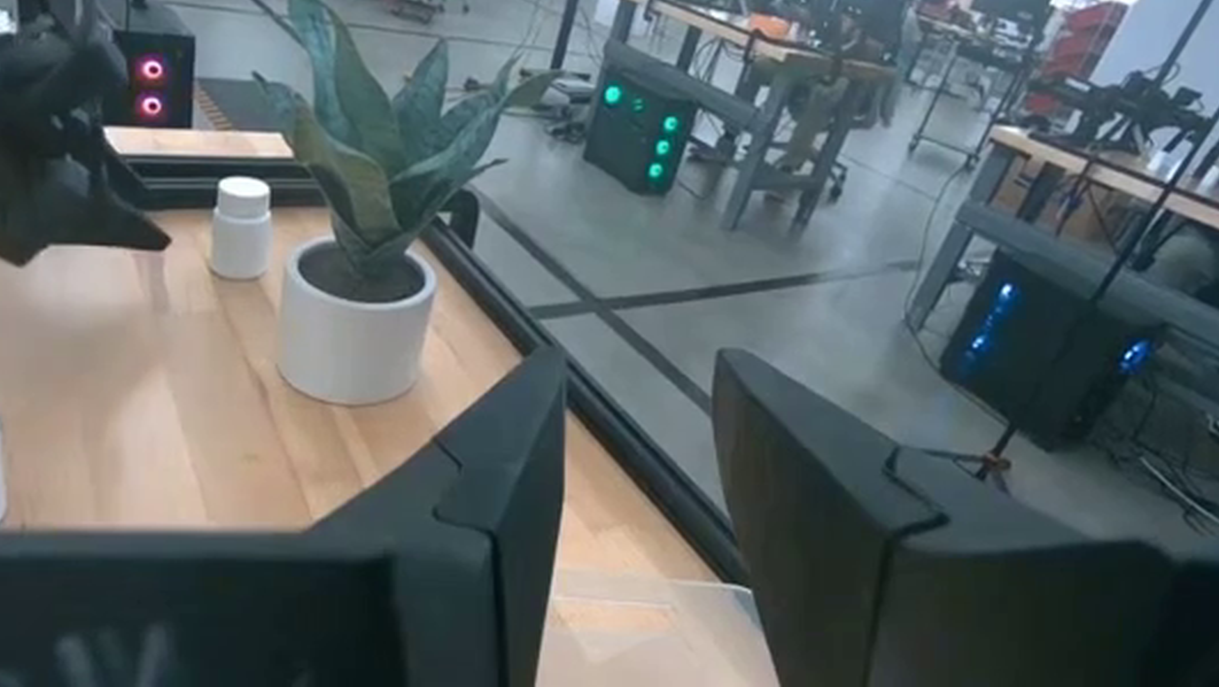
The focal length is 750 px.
* **distance camera to the bottle at x=242, y=203:** 21.3 inches
* **longest extent of the bottle at x=242, y=203:** 3.0 inches
* **width (the bottle at x=242, y=203):** 1.6 inches
